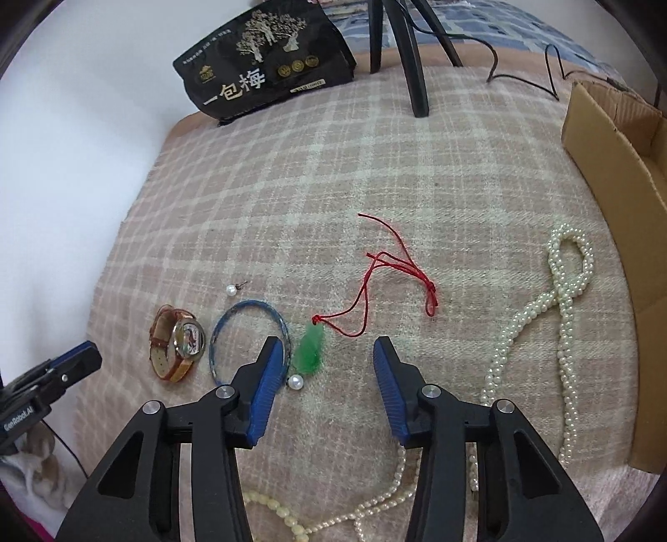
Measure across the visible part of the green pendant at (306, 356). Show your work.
Real span ≈ 3.3 cm
Endpoints: (306, 375), (308, 324)
Apparent span = sqrt((308 - 306)^2 + (375 - 324)^2) = 51 px
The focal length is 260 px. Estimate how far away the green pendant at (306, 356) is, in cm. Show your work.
Distance = focal length * real span / apparent span = 260 * 3.3 / 51 = 16.8 cm
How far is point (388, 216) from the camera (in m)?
0.17
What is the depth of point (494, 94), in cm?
17.3
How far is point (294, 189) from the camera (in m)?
0.21
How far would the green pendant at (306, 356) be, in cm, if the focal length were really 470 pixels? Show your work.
Distance = focal length * real span / apparent span = 470 * 3.3 / 51 = 30.4 cm
